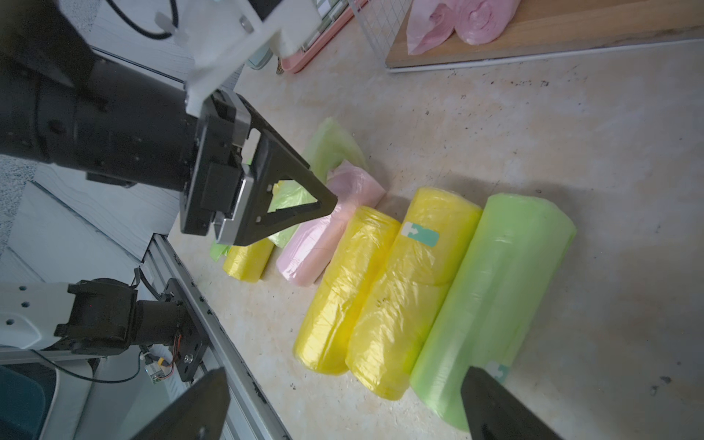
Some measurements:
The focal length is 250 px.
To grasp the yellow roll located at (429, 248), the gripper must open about 46 mm.
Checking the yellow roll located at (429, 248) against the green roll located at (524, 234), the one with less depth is the green roll.
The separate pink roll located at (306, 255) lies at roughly 239 mm from the camera.
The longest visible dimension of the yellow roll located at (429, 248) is 134 mm.
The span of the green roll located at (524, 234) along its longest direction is 124 mm.
